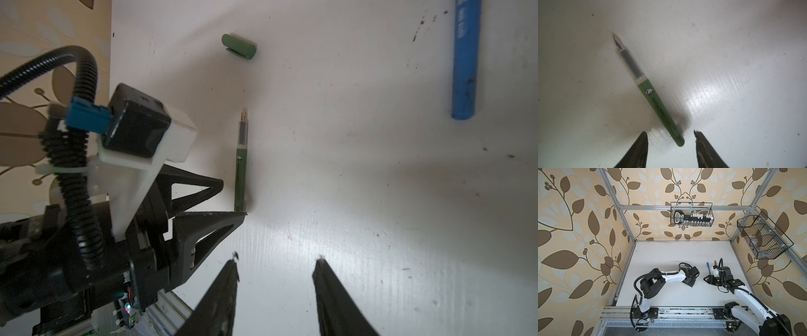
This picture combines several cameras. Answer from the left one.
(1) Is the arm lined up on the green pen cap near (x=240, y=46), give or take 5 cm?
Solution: nope
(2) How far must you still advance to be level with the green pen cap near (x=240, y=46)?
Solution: Around 20 cm to go.
